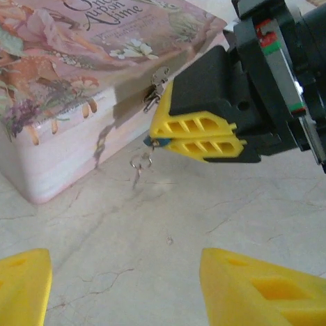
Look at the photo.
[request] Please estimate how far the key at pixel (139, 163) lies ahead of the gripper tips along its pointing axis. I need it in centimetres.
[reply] Roughly 15.8 cm.
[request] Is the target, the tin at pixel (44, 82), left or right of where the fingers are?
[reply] Hmm, left.
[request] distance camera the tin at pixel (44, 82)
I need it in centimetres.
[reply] The depth is 17.6 cm.
